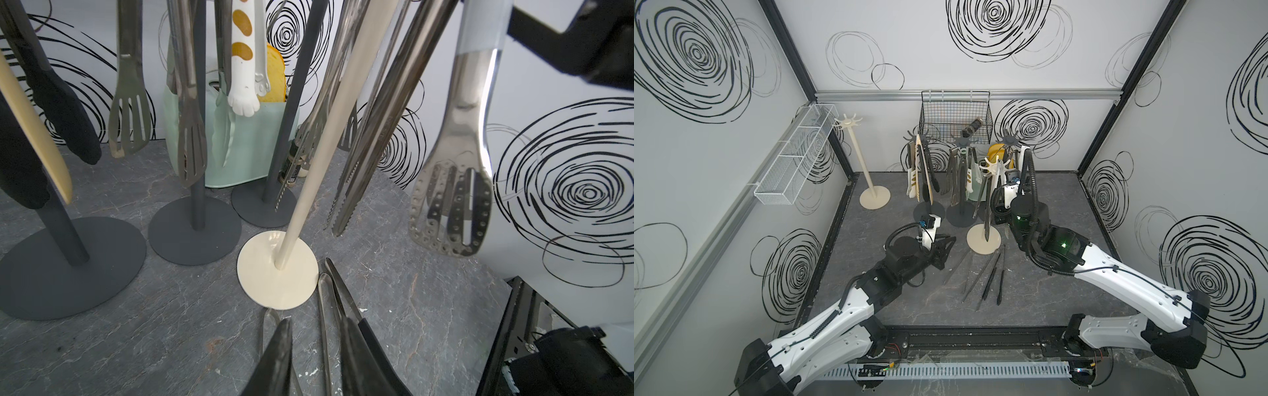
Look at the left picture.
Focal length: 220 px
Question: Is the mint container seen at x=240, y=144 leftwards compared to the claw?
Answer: yes

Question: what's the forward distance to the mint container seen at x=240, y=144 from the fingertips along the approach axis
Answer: 0.345 metres forward.

